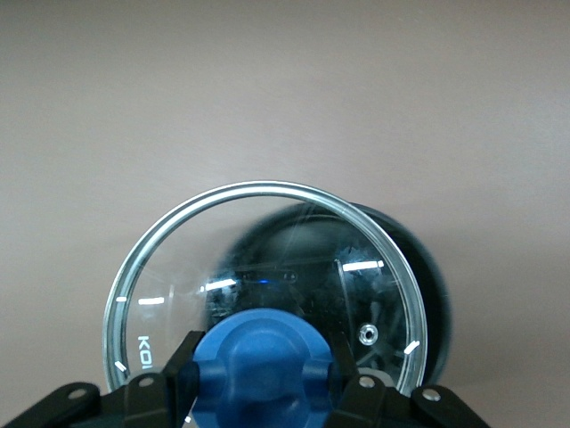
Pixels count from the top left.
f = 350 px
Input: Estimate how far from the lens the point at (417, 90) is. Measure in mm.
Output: 313
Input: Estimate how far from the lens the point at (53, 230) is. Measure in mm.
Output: 320
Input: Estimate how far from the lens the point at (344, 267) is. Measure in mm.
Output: 189
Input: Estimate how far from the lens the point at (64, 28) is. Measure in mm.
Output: 316
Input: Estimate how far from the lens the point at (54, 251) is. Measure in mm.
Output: 321
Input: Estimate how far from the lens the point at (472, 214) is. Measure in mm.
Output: 314
